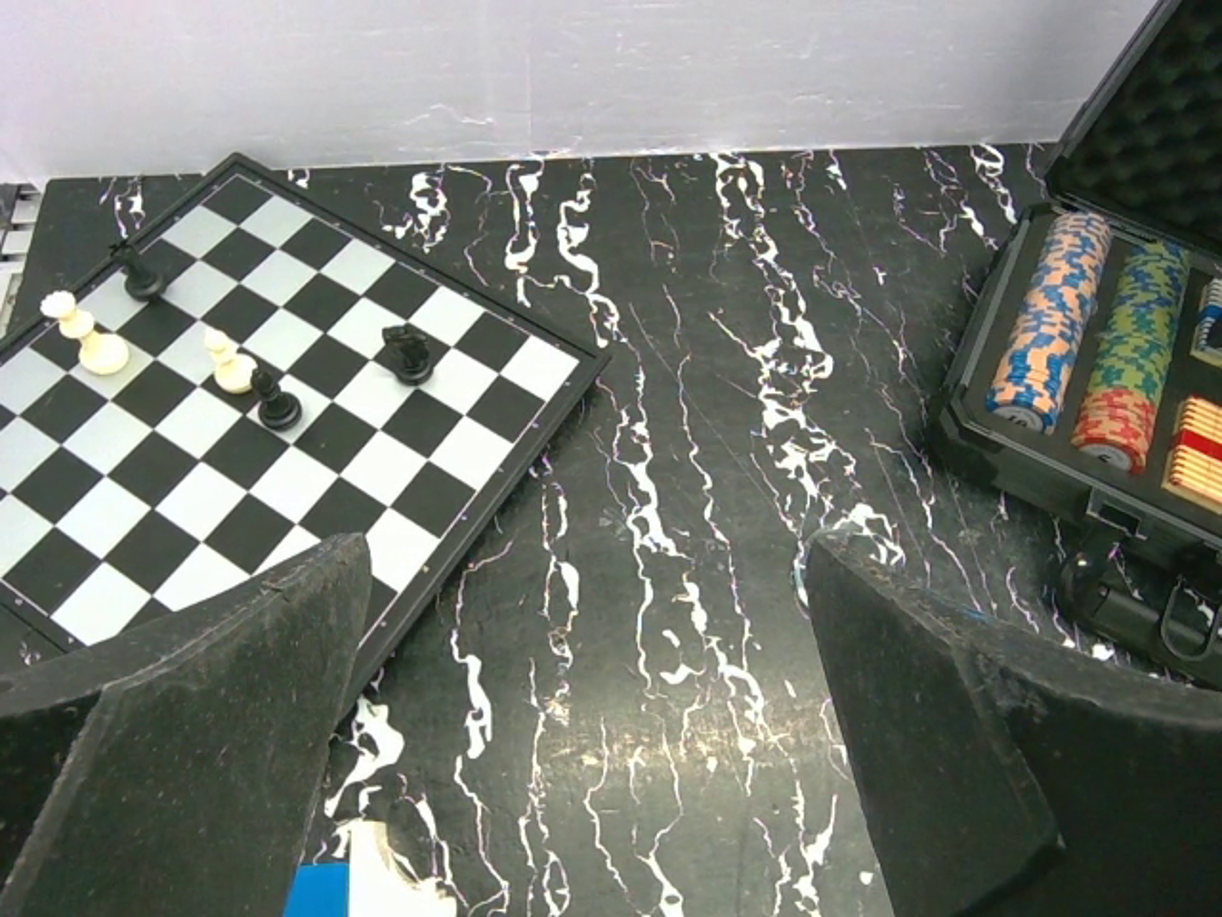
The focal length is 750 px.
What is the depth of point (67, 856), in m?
0.066
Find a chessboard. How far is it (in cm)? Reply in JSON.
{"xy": [149, 495], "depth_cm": 41.2}
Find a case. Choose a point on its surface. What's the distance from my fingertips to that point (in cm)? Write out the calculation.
Where the fingertips would meet: pixel (587, 556), depth ≈ 14.9 cm
Case: pixel (1138, 153), depth ≈ 48.5 cm
Forward = object depth - fingertip depth = 48.5 - 14.9 = 33.6 cm
Right of the fingertips ≈ 35.8 cm
Down from the fingertips ≈ -22.2 cm
Straight-line distance = sqrt(forward^2 + right^2 + down^2) = sqrt(33.6^2 + 35.8^2 + (-22.2)^2) = 53.9 cm
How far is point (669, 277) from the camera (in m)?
0.530
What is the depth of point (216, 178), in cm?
52.1
